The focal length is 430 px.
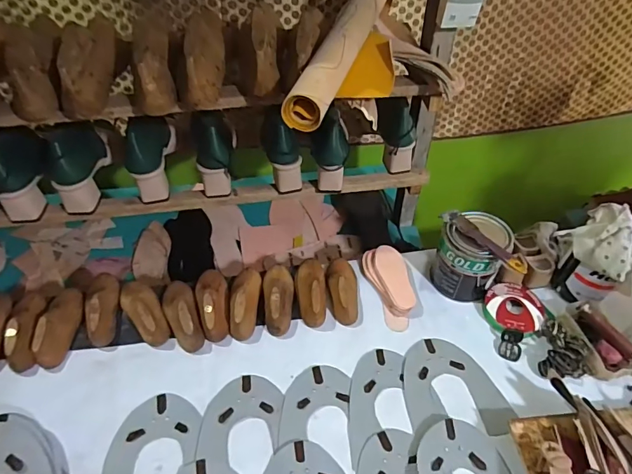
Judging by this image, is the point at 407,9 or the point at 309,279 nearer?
the point at 309,279

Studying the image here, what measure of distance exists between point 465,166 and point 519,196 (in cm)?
20.4

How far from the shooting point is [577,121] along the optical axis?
4.036 feet

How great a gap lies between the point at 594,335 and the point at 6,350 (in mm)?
892

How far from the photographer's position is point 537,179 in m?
1.34

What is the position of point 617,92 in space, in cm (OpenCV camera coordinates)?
(85.4, -40.9, 117.1)

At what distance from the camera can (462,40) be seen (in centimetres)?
98.8

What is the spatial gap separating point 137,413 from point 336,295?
34.2 centimetres

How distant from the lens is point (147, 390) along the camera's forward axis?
2.139 feet

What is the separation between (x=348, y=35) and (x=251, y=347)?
19.44 inches

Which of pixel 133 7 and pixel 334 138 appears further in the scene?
pixel 133 7

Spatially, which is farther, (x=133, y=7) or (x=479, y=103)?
(x=479, y=103)

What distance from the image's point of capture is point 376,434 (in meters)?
0.60

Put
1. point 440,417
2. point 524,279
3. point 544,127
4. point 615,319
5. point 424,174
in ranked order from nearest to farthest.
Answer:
point 440,417 < point 615,319 < point 524,279 < point 424,174 < point 544,127

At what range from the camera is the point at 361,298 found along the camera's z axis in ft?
2.47

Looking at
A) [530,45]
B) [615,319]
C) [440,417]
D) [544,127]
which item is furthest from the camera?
[544,127]

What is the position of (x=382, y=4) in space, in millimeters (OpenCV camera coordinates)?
(112, -390, 716)

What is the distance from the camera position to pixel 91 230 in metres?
1.06

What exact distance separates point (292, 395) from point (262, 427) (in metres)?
0.06

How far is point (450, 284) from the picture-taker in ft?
2.41

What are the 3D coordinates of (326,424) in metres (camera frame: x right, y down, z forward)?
(0.017, 0.269, 0.614)

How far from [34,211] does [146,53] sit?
13.94 inches

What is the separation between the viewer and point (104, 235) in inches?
41.53
